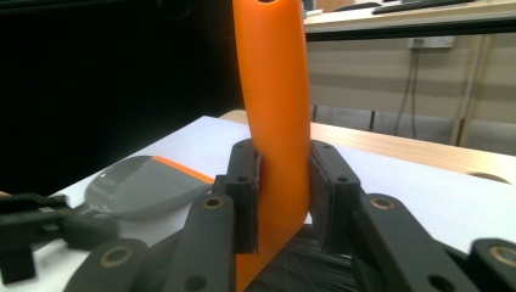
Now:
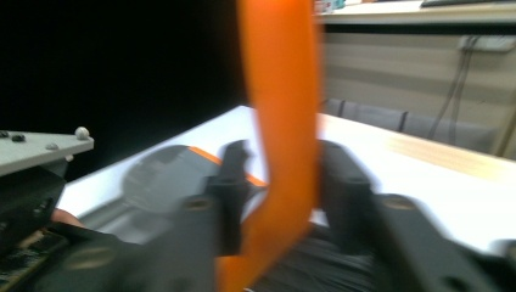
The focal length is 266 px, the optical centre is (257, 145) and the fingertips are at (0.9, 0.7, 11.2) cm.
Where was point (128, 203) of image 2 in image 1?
[91, 209]
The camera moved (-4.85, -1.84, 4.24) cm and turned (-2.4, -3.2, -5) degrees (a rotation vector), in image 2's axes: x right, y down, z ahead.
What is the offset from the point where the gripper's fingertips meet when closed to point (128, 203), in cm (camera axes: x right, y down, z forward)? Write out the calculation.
In image 1: (91, 209)
Lens distortion: small
With the camera's turn undone = (91, 209) rotated by (2.4, 3.2, 5) degrees = (108, 182)
Disparity in y = 182 − 203 = -21 px
Pixels from centre = 182 − 145 = 37 px
Depth = (focal length × move down − pixels from centre × move ahead) / disparity = (266 × (-1.84) − 37 × 4.24) / (-21) = (-489.44 − 156.88) / (-21) = -646.32 / (-21) = 30.8 cm
Right of the camera ≈ -15.1 cm
Down from the camera ≈ 6.8 cm
From the fingertips = (right, down, depth) − fingertips = (-15.1, 6.8, 30.8) − (0.9, 0.7, 11.2) = (-16.0, 6.1, 19.6) cm
Between the fingers? no
